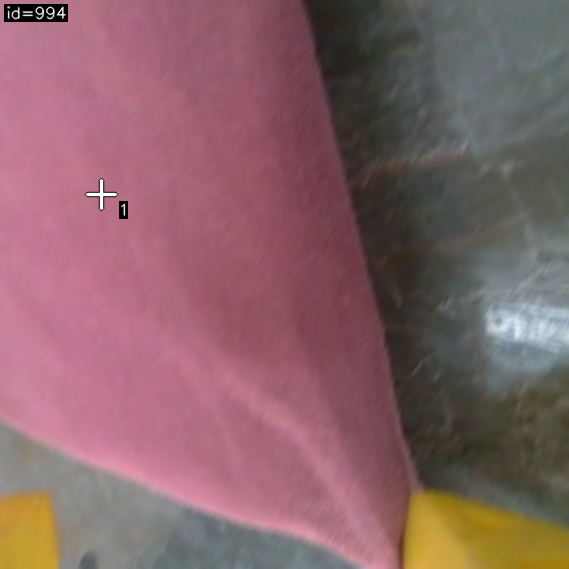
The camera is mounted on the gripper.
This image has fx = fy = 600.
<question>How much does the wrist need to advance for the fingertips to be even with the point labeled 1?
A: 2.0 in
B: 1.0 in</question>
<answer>A</answer>
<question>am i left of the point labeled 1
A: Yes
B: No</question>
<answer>B</answer>
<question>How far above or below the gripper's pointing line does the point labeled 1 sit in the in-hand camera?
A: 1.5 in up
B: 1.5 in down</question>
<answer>A</answer>
